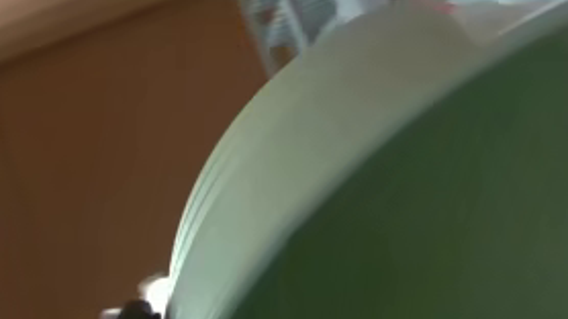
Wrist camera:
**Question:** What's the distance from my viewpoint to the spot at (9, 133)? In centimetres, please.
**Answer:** Depth: 116 cm.

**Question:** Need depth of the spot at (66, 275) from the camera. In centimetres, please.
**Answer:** Estimated at 116 cm.

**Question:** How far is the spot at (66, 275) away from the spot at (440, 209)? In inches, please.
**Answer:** About 45 in apart.

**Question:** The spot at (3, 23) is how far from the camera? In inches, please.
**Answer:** The depth is 43 in.

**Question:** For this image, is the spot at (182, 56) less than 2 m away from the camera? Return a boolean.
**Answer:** True

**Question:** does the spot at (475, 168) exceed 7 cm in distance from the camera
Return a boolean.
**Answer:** True

